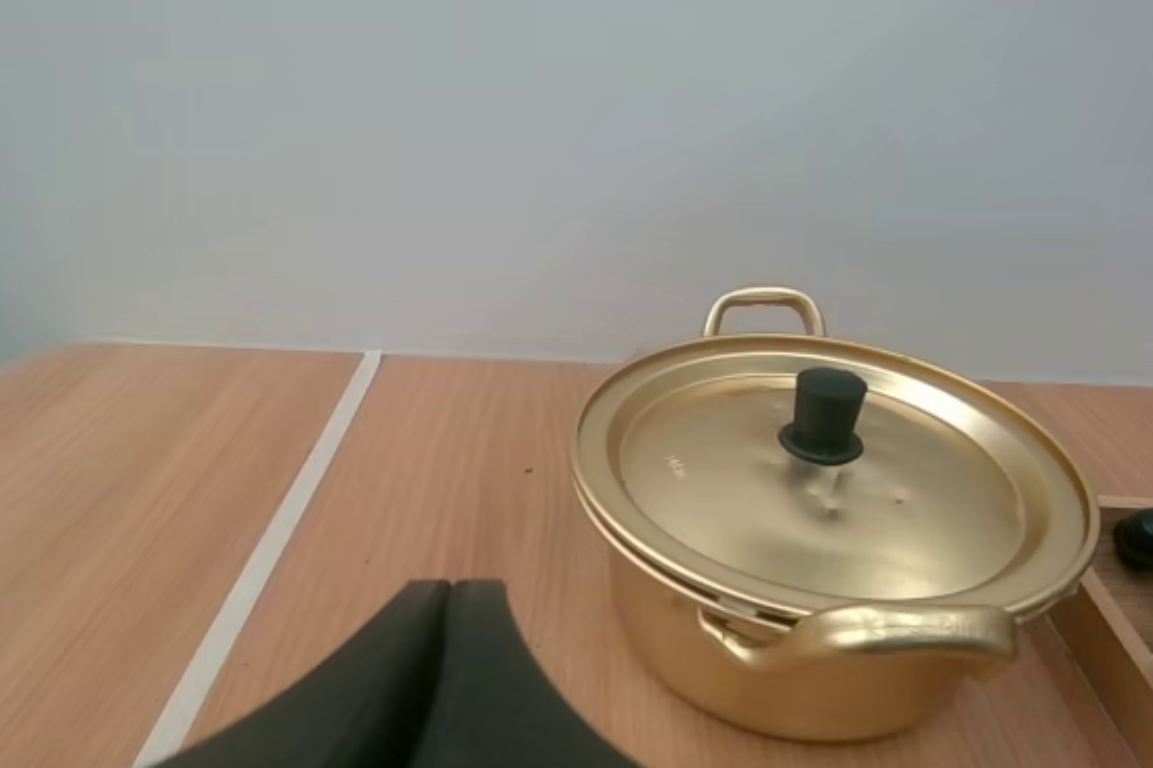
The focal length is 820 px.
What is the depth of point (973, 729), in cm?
27.2
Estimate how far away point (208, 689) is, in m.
0.28
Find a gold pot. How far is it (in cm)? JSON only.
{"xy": [839, 557], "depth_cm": 23.6}
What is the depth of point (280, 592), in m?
0.32
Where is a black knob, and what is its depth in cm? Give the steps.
Location: (826, 414)
Edges: (819, 462), (826, 366)
Apparent size = sqrt((826 - 819)^2 + (462 - 366)^2) = 96 px
True size ≈ 3.2 cm
Distance from the camera = focal length * true size / apparent size = 820 * 3.2 / 96 = 27.3 cm
